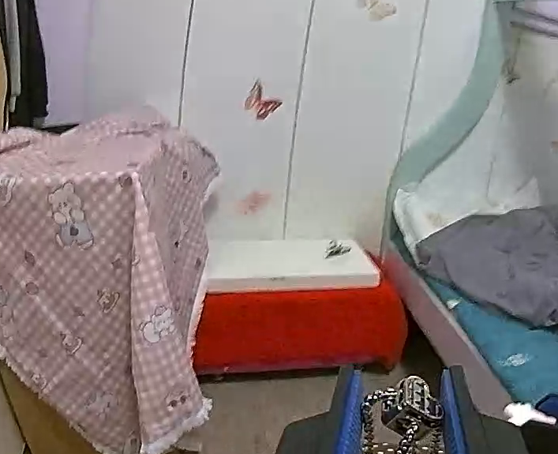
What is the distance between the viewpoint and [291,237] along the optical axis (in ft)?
5.843

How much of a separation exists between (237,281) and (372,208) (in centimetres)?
60.5

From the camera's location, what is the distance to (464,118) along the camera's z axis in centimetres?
166.4

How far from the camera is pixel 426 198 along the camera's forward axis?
1.717m

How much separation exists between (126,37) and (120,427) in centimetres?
114.6

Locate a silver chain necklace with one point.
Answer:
(409, 399)

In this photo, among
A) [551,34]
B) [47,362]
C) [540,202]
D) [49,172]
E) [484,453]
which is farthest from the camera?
[540,202]

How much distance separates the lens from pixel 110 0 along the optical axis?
1407mm

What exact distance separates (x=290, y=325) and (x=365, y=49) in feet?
3.098

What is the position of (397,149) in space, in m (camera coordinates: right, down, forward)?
(0.419, -0.283, 1.712)

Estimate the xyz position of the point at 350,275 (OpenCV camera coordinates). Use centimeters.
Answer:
(22.2, 15.1, 152.1)

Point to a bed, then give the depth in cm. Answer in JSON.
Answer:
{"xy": [556, 287], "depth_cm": 114.8}

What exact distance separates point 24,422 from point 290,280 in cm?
89.9

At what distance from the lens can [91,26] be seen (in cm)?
142.7

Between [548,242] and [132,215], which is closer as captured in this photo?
[132,215]

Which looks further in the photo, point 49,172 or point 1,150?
point 1,150

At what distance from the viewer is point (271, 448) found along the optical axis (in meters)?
1.304

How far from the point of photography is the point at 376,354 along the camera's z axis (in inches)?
62.73

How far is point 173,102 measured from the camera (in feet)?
5.133
